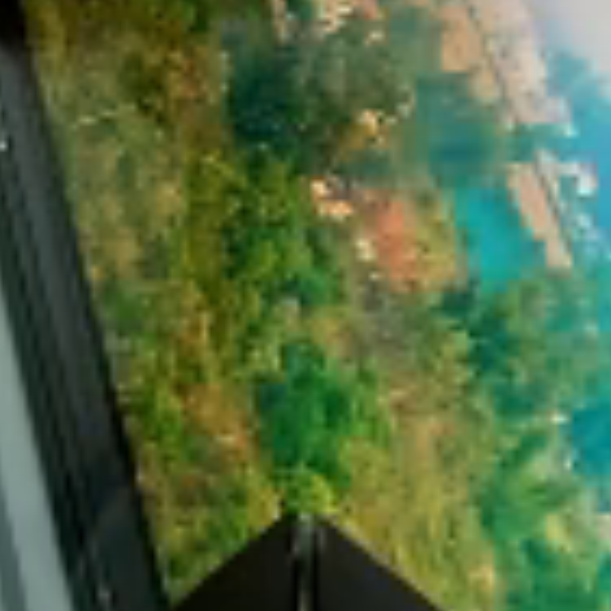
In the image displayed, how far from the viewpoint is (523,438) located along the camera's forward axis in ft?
1.624

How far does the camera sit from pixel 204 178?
575mm

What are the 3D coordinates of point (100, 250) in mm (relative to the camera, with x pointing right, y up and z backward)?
(-78, 21, -569)

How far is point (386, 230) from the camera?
54.6cm

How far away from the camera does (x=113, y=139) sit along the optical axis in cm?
59.4

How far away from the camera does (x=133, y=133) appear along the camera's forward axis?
1.948 ft

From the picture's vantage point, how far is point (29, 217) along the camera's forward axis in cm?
58.5

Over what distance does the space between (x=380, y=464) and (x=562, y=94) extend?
0.526ft

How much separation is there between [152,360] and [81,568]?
0.268 feet

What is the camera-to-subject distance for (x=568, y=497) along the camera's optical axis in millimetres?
481

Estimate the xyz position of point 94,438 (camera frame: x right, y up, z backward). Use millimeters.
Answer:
(-75, -48, -528)

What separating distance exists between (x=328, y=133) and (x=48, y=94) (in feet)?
0.397

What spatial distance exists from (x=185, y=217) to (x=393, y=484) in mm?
140

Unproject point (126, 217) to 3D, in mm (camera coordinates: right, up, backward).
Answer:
(-69, 33, -574)

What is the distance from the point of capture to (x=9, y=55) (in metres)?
0.627

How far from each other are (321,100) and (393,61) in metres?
0.031

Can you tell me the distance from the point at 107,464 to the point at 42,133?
15.5 centimetres

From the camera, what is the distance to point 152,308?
55.1 cm
